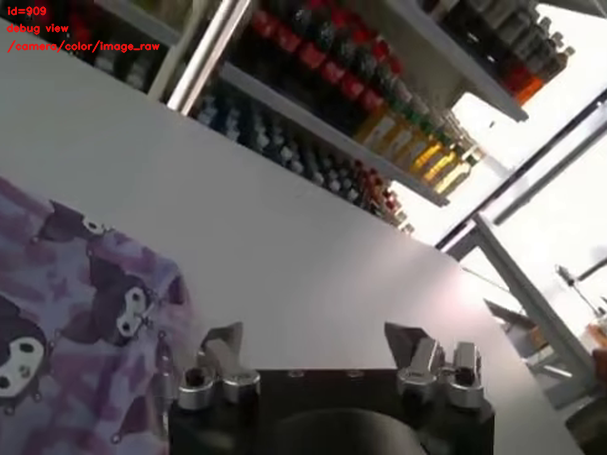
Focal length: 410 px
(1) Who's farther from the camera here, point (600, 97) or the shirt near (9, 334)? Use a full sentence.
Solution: Of point (600, 97) and the shirt near (9, 334), the more distant from the viewpoint is point (600, 97).
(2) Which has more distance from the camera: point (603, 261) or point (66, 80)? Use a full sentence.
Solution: Between point (66, 80) and point (603, 261), the more distant from the lens is point (603, 261).
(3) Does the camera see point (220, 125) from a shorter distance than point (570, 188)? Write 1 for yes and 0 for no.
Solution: 1
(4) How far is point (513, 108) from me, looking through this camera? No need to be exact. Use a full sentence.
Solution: From the viewpoint of this photo, point (513, 108) is 1240 mm away.
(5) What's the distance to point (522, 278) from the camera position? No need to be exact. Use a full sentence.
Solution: The camera sees point (522, 278) at a depth of 1095 mm.
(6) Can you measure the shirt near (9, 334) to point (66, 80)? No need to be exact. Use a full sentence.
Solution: The segment joining the shirt near (9, 334) and point (66, 80) has a length of 283 mm.
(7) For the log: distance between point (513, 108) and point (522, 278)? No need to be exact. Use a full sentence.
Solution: A string stretched from point (513, 108) to point (522, 278) would measure 522 mm.
